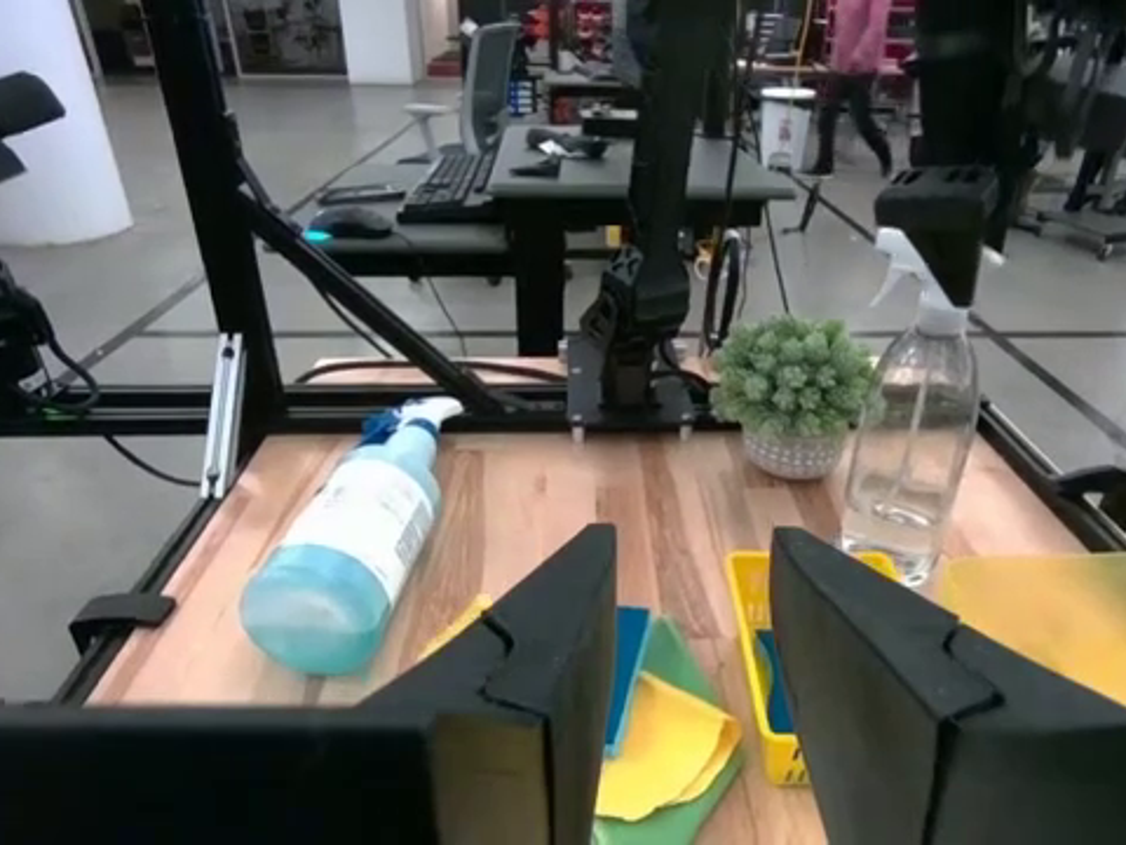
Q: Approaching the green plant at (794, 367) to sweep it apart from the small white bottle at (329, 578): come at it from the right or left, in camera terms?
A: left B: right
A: A
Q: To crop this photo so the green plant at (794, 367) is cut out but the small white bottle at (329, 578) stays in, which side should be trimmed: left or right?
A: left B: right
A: B
